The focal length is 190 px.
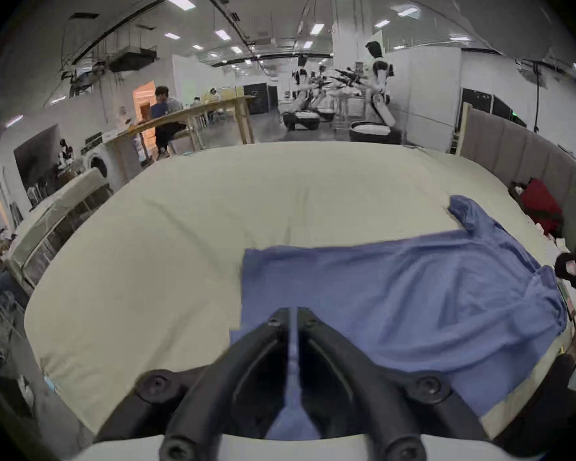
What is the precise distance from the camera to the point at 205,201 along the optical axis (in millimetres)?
452

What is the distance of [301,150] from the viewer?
75.0 centimetres

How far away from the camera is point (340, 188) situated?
18.21 inches

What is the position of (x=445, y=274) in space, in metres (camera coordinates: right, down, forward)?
(0.249, 0.072, 0.223)

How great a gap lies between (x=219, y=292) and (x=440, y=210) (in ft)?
1.68

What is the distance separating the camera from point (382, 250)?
10.85 inches

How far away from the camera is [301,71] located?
2585 millimetres

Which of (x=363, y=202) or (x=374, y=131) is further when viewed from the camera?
(x=374, y=131)

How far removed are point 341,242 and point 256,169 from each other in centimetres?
41.0

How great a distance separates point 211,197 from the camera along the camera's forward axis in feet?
1.54

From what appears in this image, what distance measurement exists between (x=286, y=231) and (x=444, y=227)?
351 mm

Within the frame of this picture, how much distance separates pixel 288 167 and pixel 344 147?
35.9cm

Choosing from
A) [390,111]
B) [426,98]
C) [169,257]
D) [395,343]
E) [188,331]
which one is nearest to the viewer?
[395,343]

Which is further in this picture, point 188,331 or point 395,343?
point 188,331

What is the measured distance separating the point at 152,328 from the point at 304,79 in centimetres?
383.2

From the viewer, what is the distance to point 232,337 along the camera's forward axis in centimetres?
19.3

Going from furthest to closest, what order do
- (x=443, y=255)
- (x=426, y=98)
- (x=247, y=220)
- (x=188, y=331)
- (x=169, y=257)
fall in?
(x=426, y=98)
(x=247, y=220)
(x=169, y=257)
(x=443, y=255)
(x=188, y=331)

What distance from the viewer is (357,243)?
0.30m

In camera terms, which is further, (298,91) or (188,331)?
(298,91)

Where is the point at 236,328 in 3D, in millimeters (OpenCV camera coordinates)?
(-63, 119, 203)

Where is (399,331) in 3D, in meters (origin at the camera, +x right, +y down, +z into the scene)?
(0.118, 0.108, 0.158)

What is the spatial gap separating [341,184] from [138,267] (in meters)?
0.51

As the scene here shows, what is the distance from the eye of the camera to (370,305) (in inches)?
8.28
